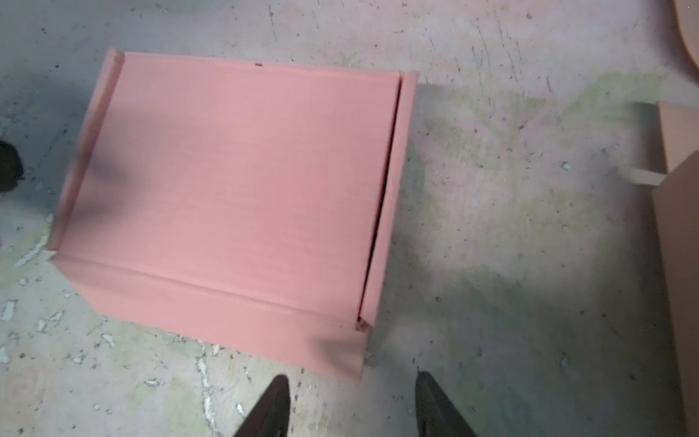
Checking: how far is the lid seen at column 247, row 175 from my camera right now? The z-distance from the camera to the lid seen at column 247, row 175 is 11.8 cm.
What's the length of the vector from the lid seen at column 247, row 175 to the spot at pixel column 178, row 207? distance from the lid seen at column 247, row 175 to the spot at pixel column 178, row 207 is roughly 3.3 cm
So how far is the spot at pixel column 569, row 418 from the spot at pixel column 602, row 381? Measured point to point, the spot at pixel column 569, row 418 and the spot at pixel column 602, row 381 are 2.2 cm apart.
Looking at this photo, what's the depth of the spot at pixel column 602, row 381? The camera sees the spot at pixel column 602, row 381 at a depth of 11.7 cm.
Find the depth of the spot at pixel column 178, row 207. The spot at pixel column 178, row 207 lies at roughly 11.8 cm from the camera.
Which one is closer to the lens, the spot at pixel column 336, row 385 or the spot at pixel column 163, row 38, in this image? Of the spot at pixel column 336, row 385 and the spot at pixel column 163, row 38, nearest the camera position is the spot at pixel column 336, row 385.
